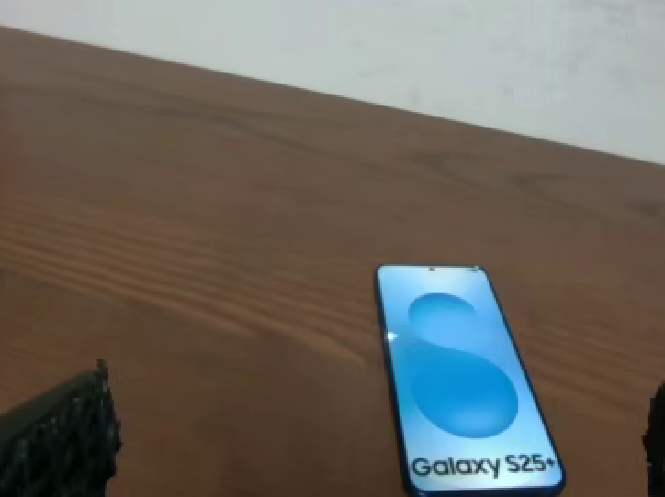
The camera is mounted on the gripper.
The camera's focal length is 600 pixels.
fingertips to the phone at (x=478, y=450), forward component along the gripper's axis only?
~0.126 meters
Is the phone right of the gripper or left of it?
Right
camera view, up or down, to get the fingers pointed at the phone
Down
